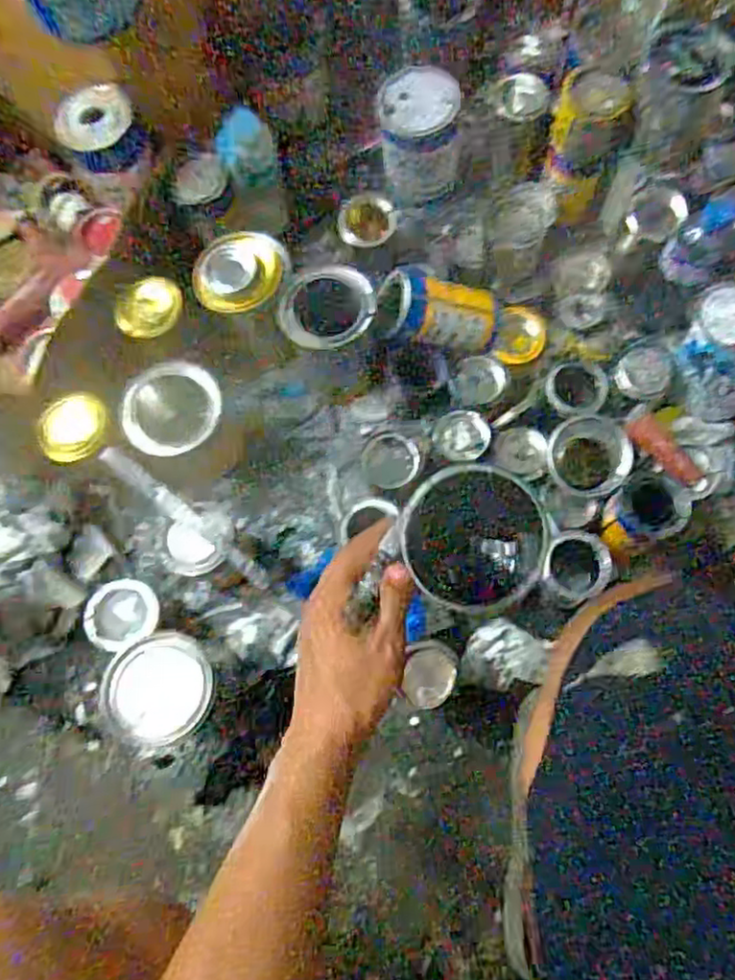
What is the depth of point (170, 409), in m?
0.74
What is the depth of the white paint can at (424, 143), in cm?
90.2
